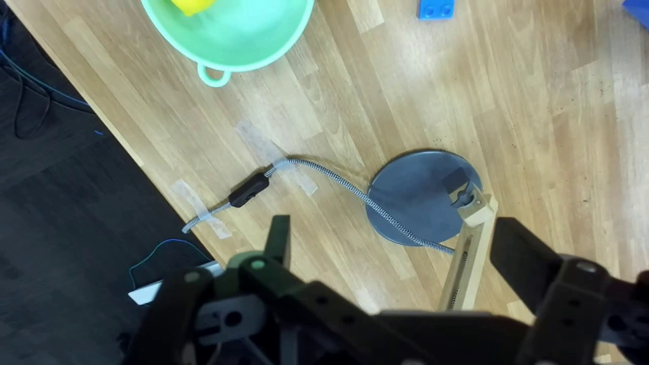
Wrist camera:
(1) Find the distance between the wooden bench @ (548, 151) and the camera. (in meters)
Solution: 0.452
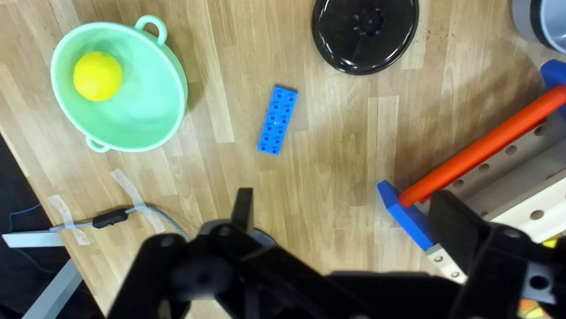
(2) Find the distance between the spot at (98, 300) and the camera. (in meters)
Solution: 0.651
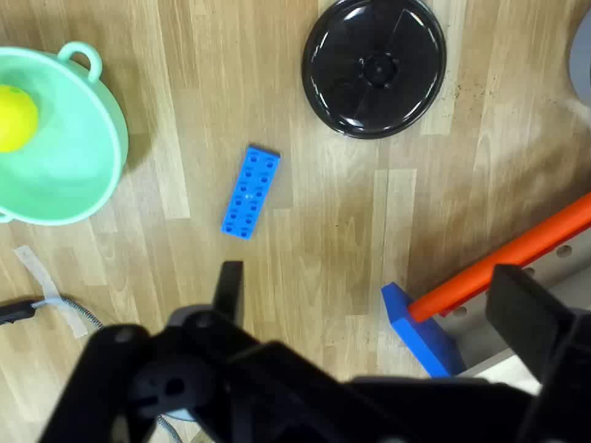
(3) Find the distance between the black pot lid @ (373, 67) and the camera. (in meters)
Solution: 0.384
